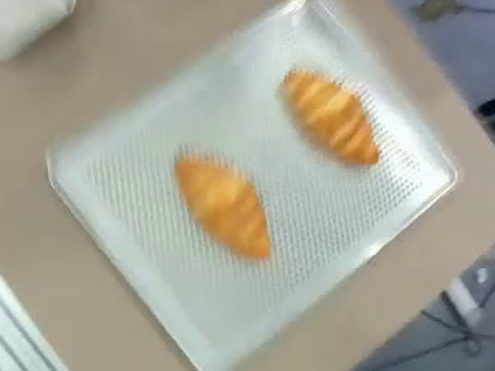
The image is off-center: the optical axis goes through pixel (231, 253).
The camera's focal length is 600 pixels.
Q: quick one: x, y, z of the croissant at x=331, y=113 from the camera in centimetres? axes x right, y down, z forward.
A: (11.3, -15.6, 65.2)
